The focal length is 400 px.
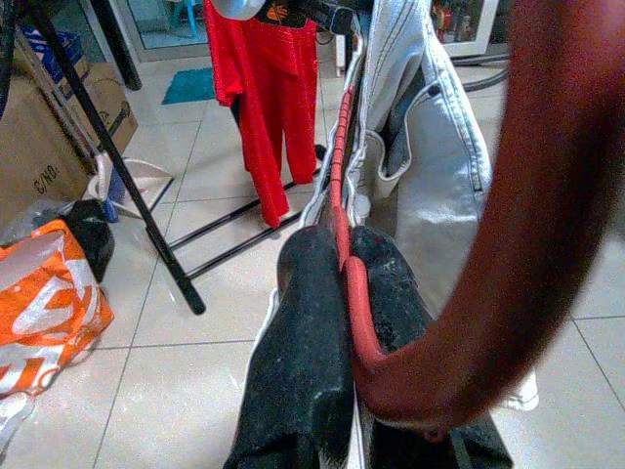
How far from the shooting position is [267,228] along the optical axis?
1239 millimetres

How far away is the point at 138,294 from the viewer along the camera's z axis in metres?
1.127

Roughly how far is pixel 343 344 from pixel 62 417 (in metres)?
1.101

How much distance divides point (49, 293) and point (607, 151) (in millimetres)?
1005

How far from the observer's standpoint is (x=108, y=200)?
1365 millimetres

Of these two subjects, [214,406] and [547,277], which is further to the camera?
[214,406]

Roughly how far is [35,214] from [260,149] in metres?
0.745

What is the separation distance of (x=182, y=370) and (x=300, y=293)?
0.973 meters

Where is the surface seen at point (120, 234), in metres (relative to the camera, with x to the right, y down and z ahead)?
(-0.633, 0.019, 1.313)

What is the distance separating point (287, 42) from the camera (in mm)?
795

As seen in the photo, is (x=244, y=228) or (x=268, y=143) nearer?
(x=268, y=143)

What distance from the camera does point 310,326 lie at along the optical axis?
2.42 inches

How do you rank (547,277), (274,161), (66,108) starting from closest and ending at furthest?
(547,277) < (274,161) < (66,108)

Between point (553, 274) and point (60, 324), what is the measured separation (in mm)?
1065

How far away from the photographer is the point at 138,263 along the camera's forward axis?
47.63 inches

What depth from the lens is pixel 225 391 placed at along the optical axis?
34.07 inches

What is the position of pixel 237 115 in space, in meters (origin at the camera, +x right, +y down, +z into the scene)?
(-0.168, -0.264, 0.915)

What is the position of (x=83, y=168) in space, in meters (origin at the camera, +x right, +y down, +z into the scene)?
(-0.846, -0.228, 1.468)

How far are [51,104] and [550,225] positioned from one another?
5.226ft

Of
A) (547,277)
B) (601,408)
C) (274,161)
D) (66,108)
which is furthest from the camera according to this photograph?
(66,108)

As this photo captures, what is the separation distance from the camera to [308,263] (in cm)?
7.6

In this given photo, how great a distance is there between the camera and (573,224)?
5.9cm

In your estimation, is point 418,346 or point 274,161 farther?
point 274,161
